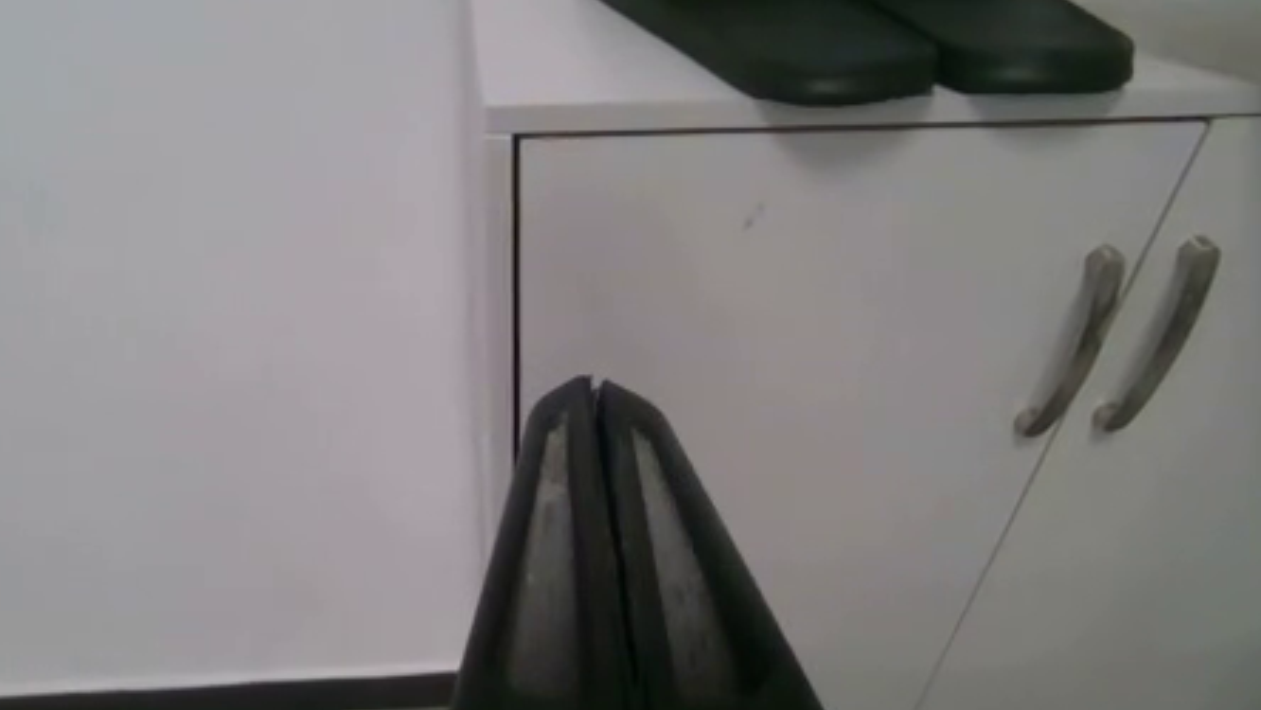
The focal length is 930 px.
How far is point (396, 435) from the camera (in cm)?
72.8
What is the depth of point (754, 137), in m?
0.313
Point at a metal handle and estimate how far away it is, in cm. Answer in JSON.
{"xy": [1100, 296], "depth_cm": 36.1}
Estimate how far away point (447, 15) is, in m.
0.537
